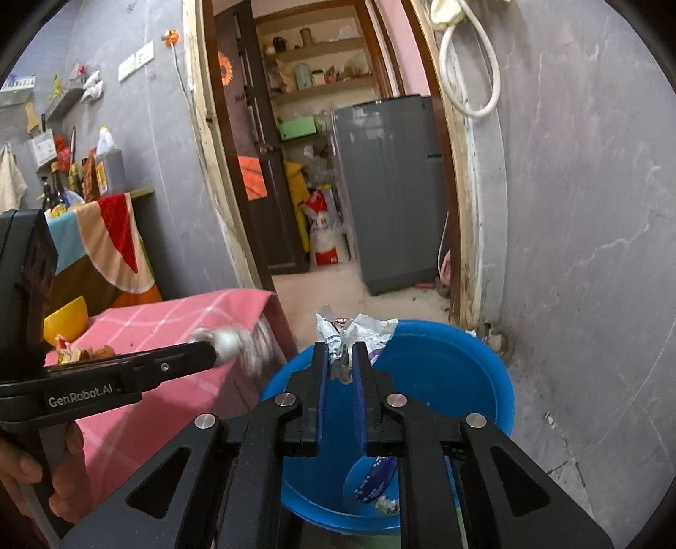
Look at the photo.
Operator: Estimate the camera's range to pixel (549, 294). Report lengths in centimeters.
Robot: about 49.0 centimeters
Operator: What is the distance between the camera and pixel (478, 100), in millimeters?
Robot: about 505 millimeters
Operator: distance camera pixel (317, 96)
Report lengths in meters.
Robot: about 1.582 meters
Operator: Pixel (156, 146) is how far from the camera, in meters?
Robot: about 0.579 meters
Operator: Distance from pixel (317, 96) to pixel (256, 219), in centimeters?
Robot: about 107.4 centimeters
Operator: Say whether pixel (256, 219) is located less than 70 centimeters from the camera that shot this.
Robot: no
